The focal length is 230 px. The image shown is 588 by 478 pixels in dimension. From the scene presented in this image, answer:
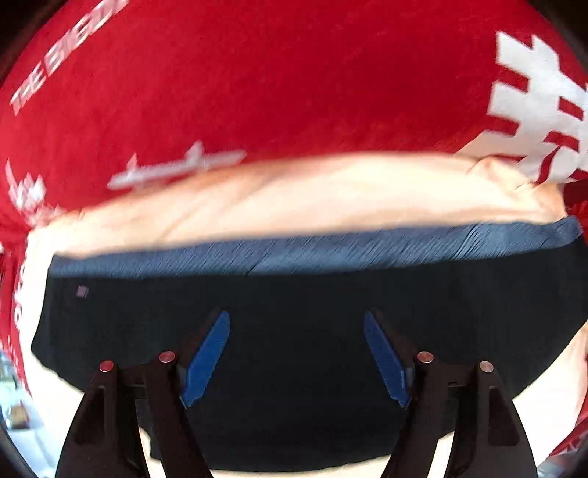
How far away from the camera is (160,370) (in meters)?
0.07

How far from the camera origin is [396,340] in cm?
8.8

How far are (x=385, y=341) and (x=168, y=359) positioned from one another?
0.09 metres

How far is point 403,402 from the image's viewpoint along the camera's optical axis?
65 mm

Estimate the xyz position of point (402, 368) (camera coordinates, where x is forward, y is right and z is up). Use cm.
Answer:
(7.2, 4.3, -4.6)

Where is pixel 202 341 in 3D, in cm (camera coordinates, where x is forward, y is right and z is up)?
(9.0, -4.1, -4.1)

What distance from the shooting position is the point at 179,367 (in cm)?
7.2

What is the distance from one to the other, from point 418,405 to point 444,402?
0.01 m

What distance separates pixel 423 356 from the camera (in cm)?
7.6

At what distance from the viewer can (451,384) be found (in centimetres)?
6.0

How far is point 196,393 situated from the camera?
73 millimetres

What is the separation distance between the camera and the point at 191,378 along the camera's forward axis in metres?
0.07
